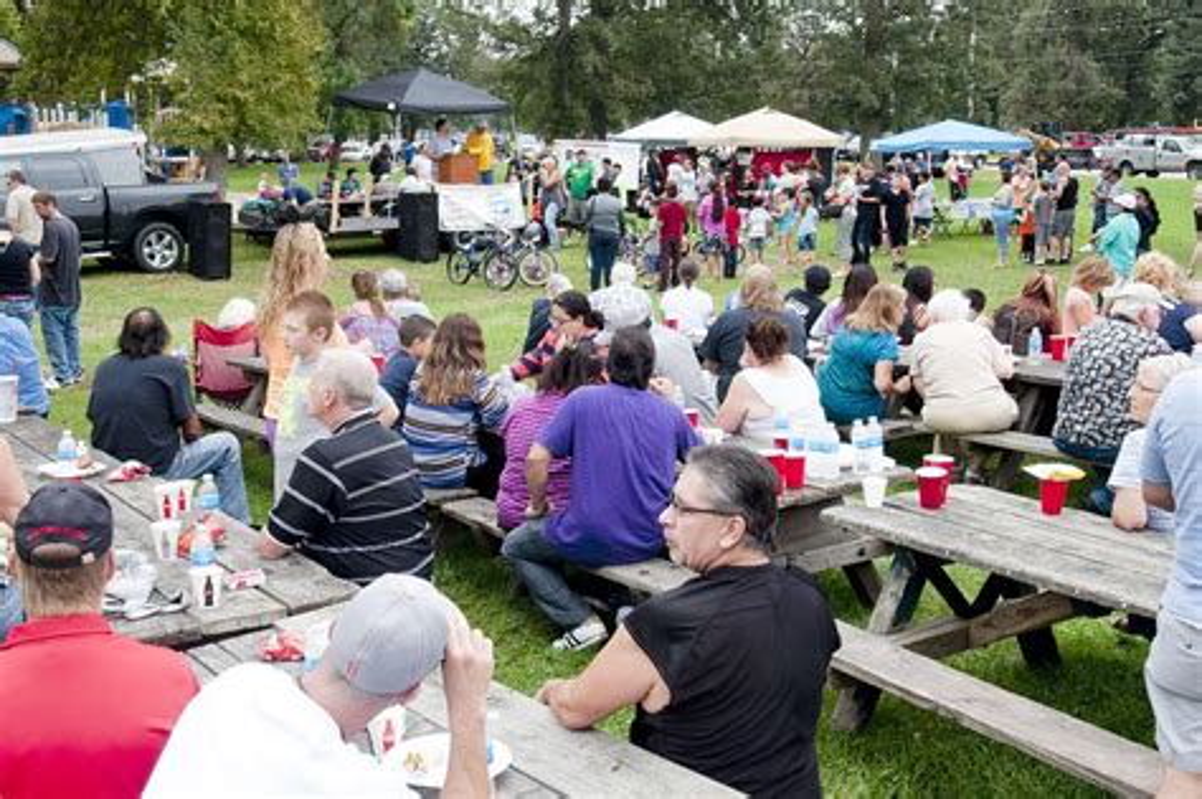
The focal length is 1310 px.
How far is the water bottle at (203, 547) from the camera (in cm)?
433.2
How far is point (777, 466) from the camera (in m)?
5.80
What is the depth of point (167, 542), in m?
4.70
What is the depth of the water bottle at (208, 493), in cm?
516.0
